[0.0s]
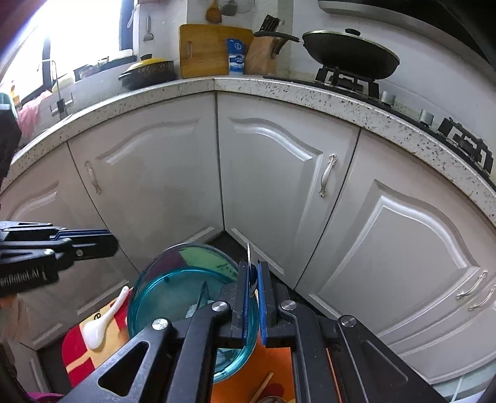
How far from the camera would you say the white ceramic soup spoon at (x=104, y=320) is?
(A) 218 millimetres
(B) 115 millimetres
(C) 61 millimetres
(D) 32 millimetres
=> (A)
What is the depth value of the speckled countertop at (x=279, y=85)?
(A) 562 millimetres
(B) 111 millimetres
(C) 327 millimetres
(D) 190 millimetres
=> (C)
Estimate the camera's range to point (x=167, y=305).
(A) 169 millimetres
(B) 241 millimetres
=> (A)
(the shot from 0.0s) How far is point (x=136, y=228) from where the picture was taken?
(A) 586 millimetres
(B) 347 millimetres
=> (A)
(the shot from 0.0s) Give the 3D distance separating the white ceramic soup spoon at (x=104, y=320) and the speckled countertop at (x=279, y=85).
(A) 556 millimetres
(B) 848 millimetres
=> (A)
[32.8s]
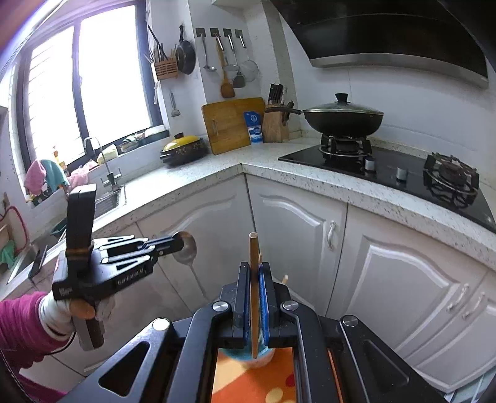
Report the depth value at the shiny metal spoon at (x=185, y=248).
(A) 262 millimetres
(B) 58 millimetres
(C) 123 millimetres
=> (A)
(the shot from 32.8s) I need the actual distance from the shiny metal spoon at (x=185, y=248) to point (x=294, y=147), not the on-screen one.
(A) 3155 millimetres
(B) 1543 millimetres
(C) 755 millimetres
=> (C)
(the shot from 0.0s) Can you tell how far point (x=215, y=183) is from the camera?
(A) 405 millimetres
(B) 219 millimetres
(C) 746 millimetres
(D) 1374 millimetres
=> (C)
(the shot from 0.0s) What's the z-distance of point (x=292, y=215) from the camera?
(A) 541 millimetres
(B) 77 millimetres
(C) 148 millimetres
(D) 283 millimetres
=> (A)
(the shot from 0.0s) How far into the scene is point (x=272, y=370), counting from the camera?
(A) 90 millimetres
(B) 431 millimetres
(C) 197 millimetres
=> (C)
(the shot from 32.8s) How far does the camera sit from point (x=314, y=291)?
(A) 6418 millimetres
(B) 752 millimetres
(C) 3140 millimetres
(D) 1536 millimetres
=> (B)
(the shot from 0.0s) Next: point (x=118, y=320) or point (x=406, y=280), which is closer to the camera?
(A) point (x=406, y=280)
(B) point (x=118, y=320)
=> (B)
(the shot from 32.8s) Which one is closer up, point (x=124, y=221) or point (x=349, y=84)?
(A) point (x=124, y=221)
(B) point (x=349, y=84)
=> (A)
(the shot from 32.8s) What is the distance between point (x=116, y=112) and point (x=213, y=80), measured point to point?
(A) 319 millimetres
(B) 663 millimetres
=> (B)
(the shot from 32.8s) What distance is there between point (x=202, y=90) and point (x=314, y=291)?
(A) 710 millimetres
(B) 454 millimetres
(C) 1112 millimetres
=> (C)
